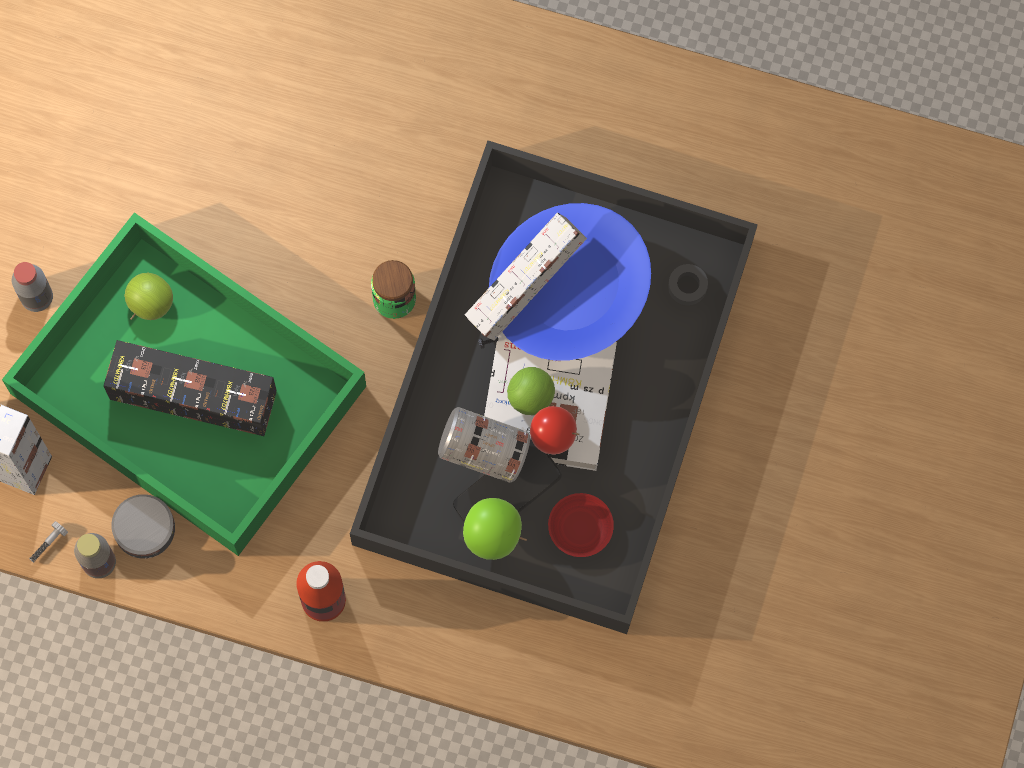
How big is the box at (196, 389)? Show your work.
True size: about 23.3 cm
Opposite edges: (108, 368), (271, 407)
Apparent size = sqrt((271 - 108)^2 + (407 - 368)^2) = 168 px
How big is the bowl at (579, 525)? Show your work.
True size: about 8.9 cm
Opposite edges: (558, 547), (603, 502)
Apparent size = sqrt((603 - 558)^2 + (547 - 502)^2) = 64 px
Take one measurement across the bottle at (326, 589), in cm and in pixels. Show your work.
True size: about 6.0 cm
Opposite edges: (299, 597), (342, 585)
Apparent size = sqrt((342 - 299)^2 + (597 - 585)^2) = 45 px
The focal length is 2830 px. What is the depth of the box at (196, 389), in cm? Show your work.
Depth = focal length * true size / apparent size = 2830 * 23.3 / 168 = 392.5 cm
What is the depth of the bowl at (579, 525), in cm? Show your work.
Depth = focal length * true size / apparent size = 2830 * 8.9 / 64 = 393.5 cm
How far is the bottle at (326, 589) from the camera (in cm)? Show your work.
Depth = focal length * true size / apparent size = 2830 * 6.0 / 45 = 377.3 cm
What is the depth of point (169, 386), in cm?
389.6
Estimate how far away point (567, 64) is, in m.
4.113
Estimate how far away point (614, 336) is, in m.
3.898
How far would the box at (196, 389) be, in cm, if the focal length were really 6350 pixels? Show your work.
Depth = focal length * true size / apparent size = 6350 * 23.3 / 168 = 880.7 cm
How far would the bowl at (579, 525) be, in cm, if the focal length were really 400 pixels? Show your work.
Depth = focal length * true size / apparent size = 400 * 8.9 / 64 = 55.6 cm
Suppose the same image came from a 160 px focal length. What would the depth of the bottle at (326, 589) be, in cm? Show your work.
Depth = focal length * true size / apparent size = 160 * 6.0 / 45 = 21.3 cm
